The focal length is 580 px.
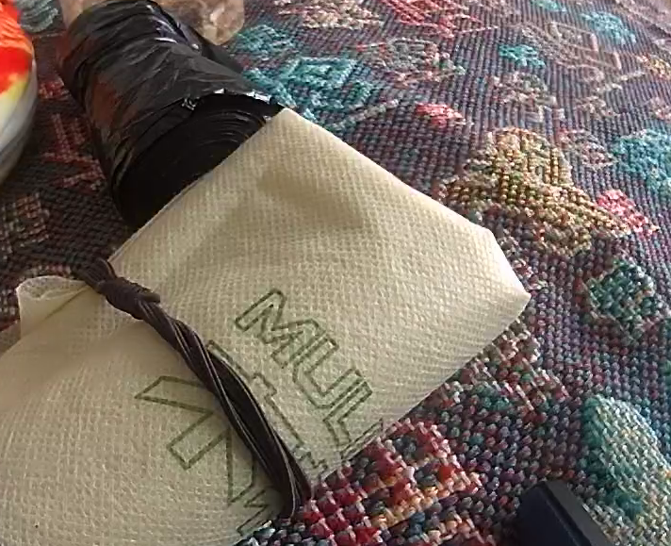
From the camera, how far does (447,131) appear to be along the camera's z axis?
190 mm

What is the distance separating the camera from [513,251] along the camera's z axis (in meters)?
0.157

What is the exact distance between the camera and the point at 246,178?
0.405 ft

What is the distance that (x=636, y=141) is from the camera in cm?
20.9

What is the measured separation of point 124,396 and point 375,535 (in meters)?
0.056

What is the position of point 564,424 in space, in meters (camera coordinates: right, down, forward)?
(0.053, 0.034, 0.123)

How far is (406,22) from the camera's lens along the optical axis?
0.857 ft

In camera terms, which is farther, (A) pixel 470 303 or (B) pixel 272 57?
(B) pixel 272 57

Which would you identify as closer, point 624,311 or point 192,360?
point 192,360

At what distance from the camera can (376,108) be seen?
7.87 inches

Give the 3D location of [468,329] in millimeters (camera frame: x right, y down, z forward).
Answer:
(25, 10, 107)

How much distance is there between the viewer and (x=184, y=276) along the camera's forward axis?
107 millimetres

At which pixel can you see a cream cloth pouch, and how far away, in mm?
[214,375], 89 mm

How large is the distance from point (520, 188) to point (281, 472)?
0.403ft

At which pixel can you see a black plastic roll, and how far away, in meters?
(155, 102), 0.137 meters

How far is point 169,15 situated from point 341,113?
0.223ft

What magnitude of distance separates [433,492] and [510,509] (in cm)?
1.7

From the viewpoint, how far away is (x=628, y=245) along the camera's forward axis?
161 millimetres

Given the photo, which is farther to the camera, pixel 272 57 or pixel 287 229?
pixel 272 57
